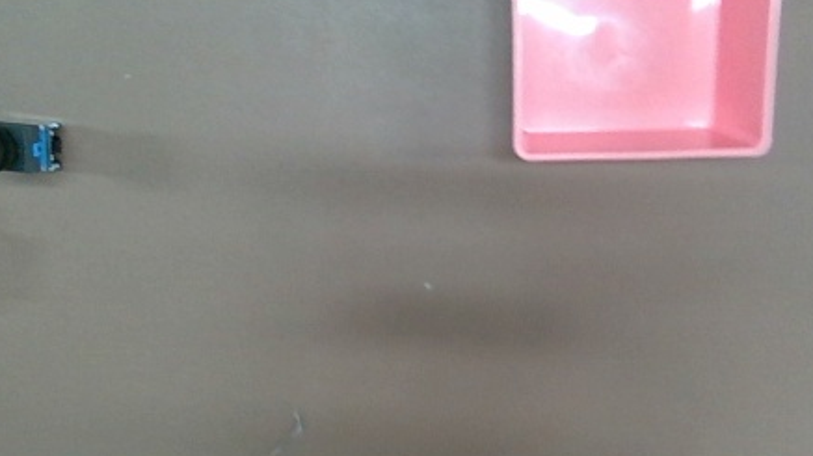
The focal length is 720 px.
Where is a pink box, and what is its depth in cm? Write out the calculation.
Position in the image: (642, 53)
Edges: (515, 57), (775, 54)
Apparent size = sqrt((775 - 515)^2 + (57 - 54)^2) = 260 px
Real size ≈ 15.3 cm
Depth = focal length * real size / apparent size = 720 * 15.3 / 260 = 42.4 cm
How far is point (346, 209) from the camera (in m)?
0.483
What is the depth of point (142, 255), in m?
0.490
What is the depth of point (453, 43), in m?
0.460
